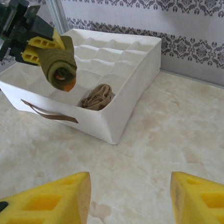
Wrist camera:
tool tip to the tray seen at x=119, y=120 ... 0.315 metres
